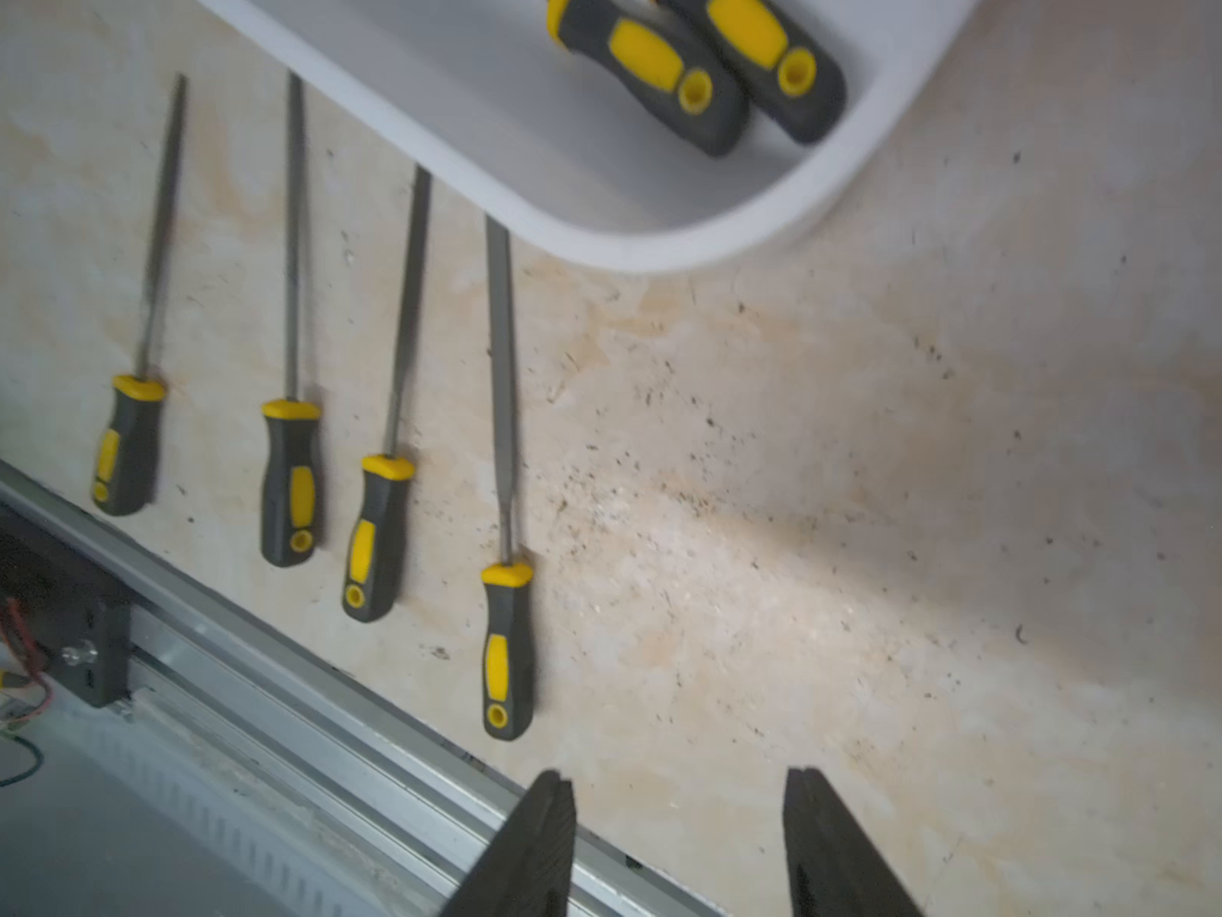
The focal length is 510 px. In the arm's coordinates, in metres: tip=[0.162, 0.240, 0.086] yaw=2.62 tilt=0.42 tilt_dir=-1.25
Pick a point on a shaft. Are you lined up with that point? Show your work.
Shaft: at (165, 208)
Where the gripper would land: (756, 606)
Offset right in the image ≈ -0.243 m
Offset up in the image ≈ 0.126 m
Image right, in the arm's axes = (cos(yaw), sin(yaw)) = (cos(2.62), sin(2.62)) = (-0.867, 0.498)
Image up, in the arm's axes = (-sin(yaw), cos(yaw)) = (-0.498, -0.867)
Move = offset right × image right + offset up × image up = -0.243 × (-0.867, 0.498) + 0.126 × (-0.498, -0.867) = (0.148, -0.230) m
New position = tip + move = (0.162, 0.240) + (0.148, -0.230) = (0.310, 0.010) m
Distance to move = √(0.148² + (-0.230)²) = 0.274 m
Lined up (within 0.02 m)? 0.274 ≥ 0.02, so no
